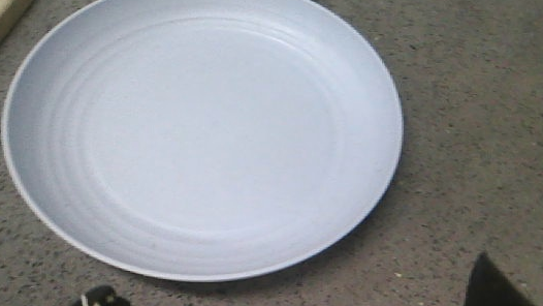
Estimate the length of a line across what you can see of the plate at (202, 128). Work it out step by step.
Real span ≈ 22.1 cm
Edge pixels: (2, 138), (401, 121)
Span in pixels = √((401 − 2)² + (138 − 121)²) = 399 px
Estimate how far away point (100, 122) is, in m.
0.316
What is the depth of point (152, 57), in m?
0.347
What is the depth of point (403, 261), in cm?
28.2
